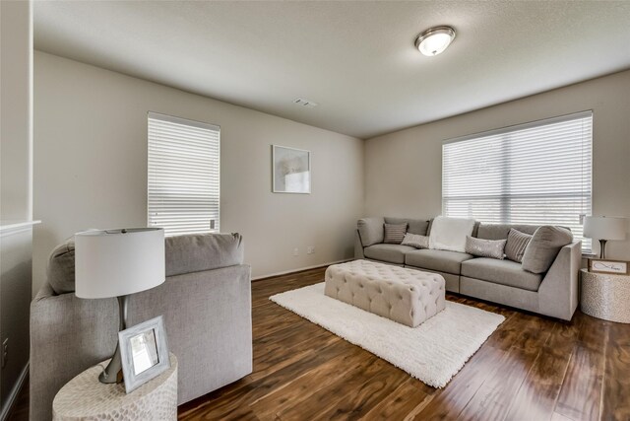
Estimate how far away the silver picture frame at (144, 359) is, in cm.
107.1
